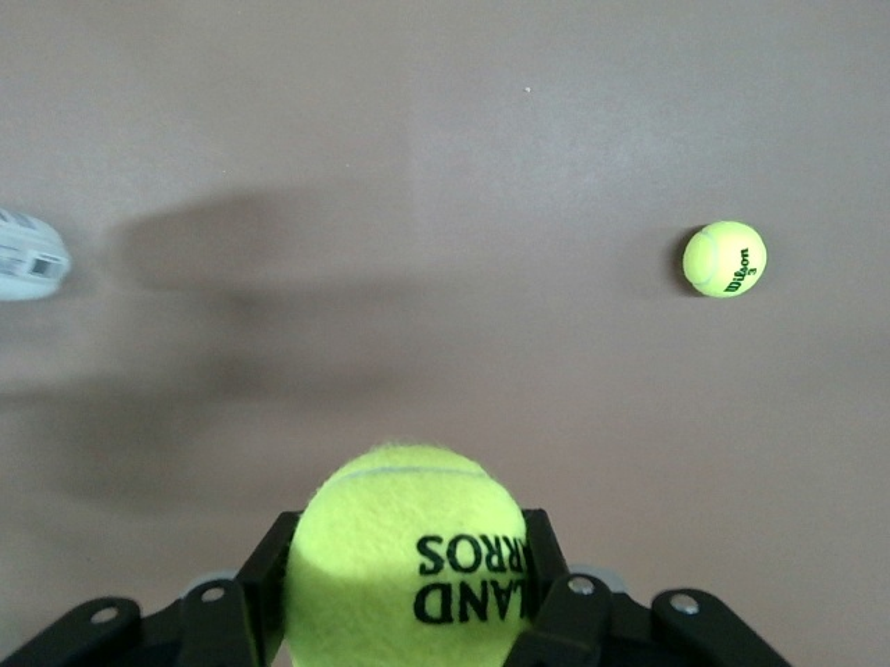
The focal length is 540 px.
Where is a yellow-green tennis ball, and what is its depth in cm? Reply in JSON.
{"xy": [406, 575], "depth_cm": 11.0}
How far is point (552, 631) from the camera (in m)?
0.09
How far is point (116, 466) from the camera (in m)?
0.59
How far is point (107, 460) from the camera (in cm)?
59.4
